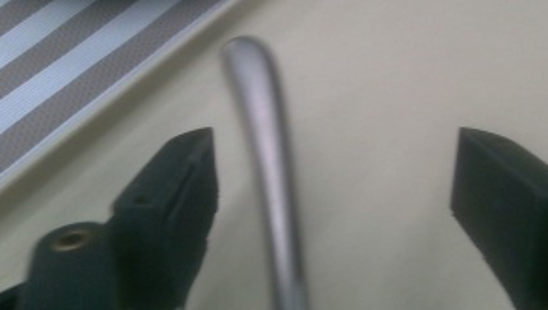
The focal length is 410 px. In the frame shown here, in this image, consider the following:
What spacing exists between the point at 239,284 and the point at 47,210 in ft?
0.217

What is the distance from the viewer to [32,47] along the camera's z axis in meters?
0.155

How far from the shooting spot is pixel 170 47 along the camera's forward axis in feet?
0.475

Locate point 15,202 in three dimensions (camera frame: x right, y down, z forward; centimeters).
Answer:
(-8.0, 1.5, 13.1)

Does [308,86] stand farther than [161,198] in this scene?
Yes

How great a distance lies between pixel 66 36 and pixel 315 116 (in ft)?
0.332

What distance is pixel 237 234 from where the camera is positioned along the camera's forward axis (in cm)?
13.8

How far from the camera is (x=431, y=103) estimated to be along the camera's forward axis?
0.521 ft

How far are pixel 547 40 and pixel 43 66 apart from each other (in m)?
0.212

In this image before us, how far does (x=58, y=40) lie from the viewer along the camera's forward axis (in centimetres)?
15.7

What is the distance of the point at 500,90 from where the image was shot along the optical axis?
0.164 m

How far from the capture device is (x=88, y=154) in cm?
13.9

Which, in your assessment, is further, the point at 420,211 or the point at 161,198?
the point at 420,211

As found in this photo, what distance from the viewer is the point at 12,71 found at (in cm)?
15.2

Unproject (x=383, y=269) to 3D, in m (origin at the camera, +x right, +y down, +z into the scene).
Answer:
(0.038, 0.039, 0.139)

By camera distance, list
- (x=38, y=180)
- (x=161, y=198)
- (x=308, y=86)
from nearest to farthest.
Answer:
(x=161, y=198) < (x=38, y=180) < (x=308, y=86)

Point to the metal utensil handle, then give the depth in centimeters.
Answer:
(267, 178), 14.4 centimeters
